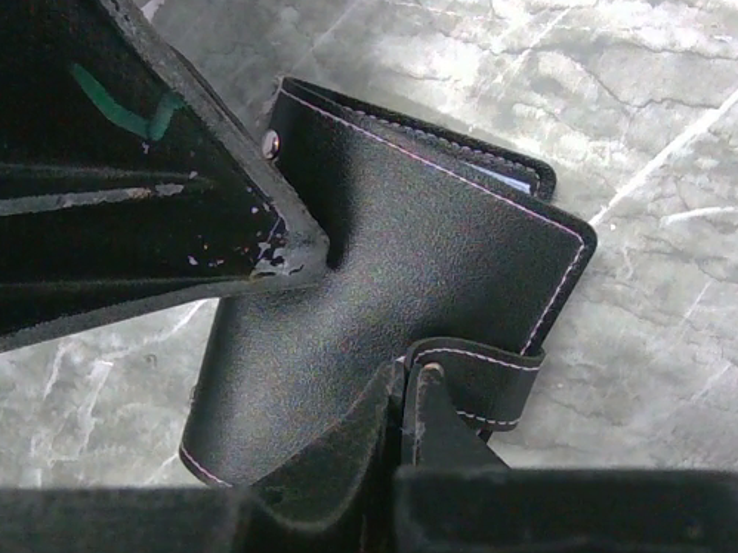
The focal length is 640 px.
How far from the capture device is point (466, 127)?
159mm

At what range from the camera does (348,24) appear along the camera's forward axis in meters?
0.159

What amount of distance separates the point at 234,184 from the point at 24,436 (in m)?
0.135

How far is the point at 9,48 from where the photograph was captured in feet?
0.314

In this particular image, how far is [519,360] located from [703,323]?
0.171ft

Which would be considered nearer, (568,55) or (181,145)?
(181,145)

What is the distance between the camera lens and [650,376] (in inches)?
6.45

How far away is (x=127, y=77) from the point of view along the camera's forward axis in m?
0.105

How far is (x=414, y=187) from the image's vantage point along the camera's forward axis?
14.6 cm

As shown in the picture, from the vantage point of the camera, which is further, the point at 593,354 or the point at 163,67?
the point at 593,354

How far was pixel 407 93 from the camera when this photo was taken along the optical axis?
0.525 ft

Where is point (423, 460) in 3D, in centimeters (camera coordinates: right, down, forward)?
(0.8, 2.5, 8.7)

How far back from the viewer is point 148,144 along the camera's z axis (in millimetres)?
112

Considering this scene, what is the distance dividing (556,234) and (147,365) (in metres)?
0.124

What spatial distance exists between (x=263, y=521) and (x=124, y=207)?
89 millimetres

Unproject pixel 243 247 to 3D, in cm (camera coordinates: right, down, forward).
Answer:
(-2.5, -0.6, 13.3)

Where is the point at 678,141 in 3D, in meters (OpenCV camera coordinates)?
(0.075, -0.033, 0.149)

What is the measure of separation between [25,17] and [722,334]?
16.1 cm

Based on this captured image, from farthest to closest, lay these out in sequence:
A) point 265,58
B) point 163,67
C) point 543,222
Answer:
point 265,58 > point 543,222 > point 163,67

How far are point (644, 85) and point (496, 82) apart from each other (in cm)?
3.5

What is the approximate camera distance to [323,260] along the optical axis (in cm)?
14.6

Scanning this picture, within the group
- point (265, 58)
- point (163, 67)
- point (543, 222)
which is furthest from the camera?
point (265, 58)

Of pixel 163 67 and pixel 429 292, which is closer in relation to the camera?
pixel 163 67
